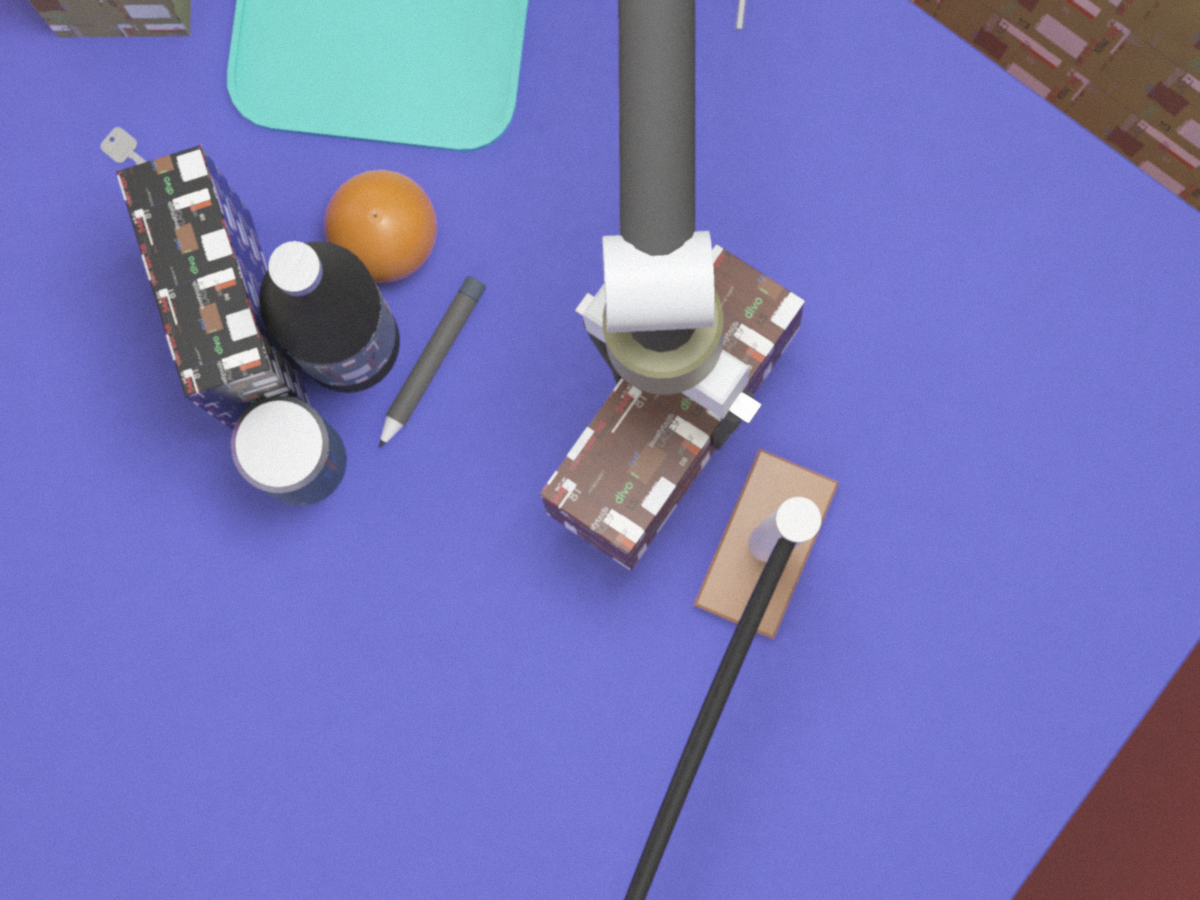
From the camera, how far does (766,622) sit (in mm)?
1598

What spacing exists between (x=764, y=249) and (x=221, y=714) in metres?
0.520

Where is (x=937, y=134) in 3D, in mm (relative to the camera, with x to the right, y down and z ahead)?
(250, -234, 1650)

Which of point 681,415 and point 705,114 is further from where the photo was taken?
point 705,114

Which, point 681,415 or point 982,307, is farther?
point 982,307

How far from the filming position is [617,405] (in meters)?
1.484

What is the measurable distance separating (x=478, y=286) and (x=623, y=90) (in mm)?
429

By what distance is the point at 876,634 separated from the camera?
1.613 metres

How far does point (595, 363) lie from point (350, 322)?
0.258 m

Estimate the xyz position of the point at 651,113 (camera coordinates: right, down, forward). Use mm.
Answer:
(28, -182, 1204)

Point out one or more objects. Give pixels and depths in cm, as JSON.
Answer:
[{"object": "bottle", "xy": [329, 315], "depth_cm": 140.8}]

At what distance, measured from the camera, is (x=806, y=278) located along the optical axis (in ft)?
5.377

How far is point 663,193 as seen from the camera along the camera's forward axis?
1213 mm

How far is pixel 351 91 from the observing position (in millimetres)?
1649

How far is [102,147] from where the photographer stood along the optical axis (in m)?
1.643

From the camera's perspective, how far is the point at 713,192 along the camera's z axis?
164.5cm

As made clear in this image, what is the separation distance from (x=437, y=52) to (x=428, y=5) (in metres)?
0.036
